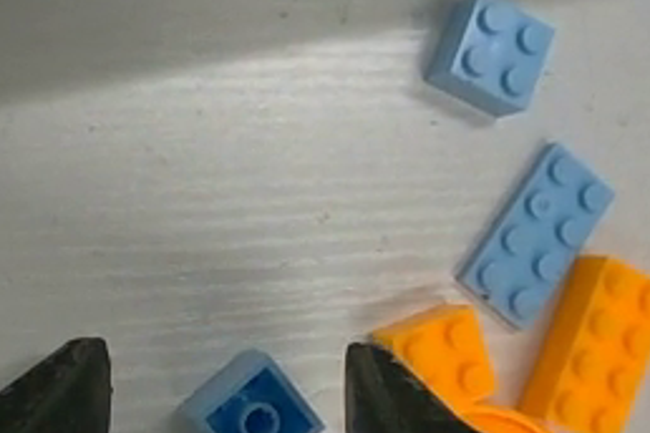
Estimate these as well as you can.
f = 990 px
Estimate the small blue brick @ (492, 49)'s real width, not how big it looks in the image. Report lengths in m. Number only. 0.018
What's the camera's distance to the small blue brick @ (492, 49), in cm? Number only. 17.0
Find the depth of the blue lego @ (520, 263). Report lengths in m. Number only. 0.177
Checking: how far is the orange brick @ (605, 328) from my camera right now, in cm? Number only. 17.5
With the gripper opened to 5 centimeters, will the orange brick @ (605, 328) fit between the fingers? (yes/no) yes
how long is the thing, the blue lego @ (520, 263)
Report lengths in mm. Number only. 32
